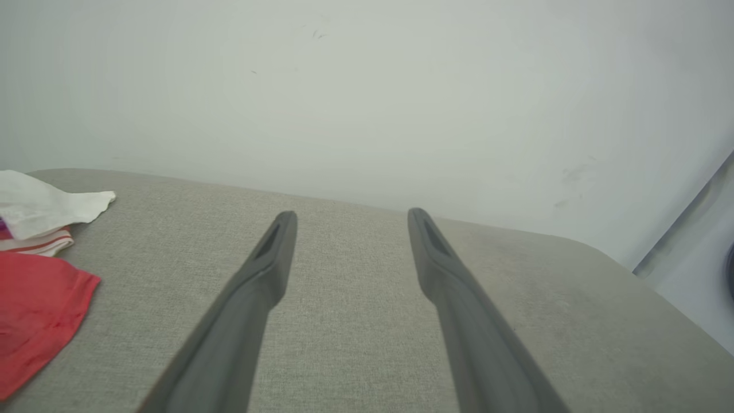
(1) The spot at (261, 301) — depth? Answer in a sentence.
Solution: In this image, the depth of the spot at (261, 301) is roughly 77 millimetres.
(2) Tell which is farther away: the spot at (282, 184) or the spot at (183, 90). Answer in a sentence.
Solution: In terms of distance to the camera, between the spot at (282, 184) and the spot at (183, 90) the larger belongs to the spot at (282, 184).
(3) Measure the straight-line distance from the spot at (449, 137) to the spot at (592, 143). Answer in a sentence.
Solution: The vector from the spot at (449, 137) to the spot at (592, 143) has a length of 414 millimetres.
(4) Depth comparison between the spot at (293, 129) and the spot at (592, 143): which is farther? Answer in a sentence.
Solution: Looking at the spot at (293, 129) and the spot at (592, 143), the one further back is the spot at (592, 143).
